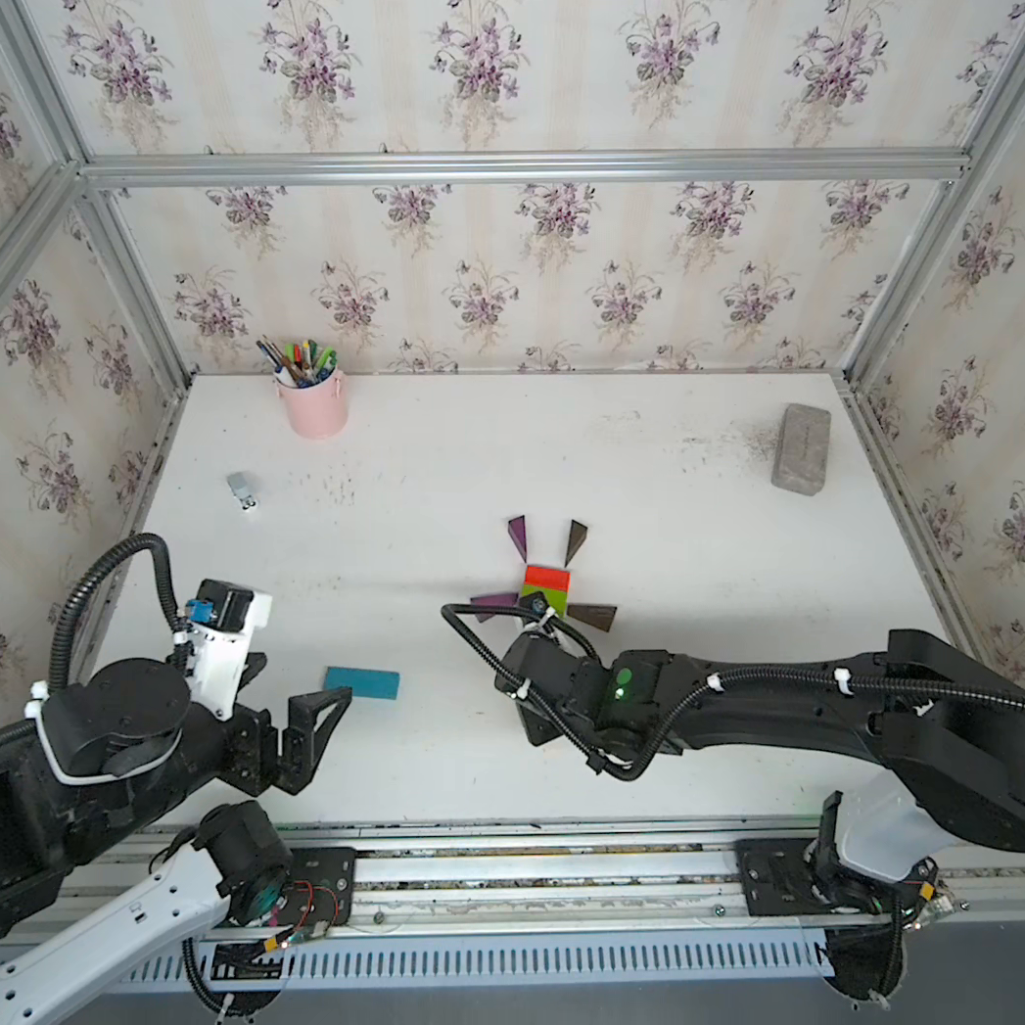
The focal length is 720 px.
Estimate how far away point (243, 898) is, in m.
0.64
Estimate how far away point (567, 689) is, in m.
0.64
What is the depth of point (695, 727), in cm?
54.8
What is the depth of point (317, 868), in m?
0.76
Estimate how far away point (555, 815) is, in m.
0.79
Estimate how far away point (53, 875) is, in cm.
39.1
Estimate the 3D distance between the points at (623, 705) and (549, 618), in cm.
15.5
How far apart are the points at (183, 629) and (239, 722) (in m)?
0.08
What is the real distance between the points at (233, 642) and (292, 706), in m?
0.06
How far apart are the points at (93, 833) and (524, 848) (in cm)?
49.1
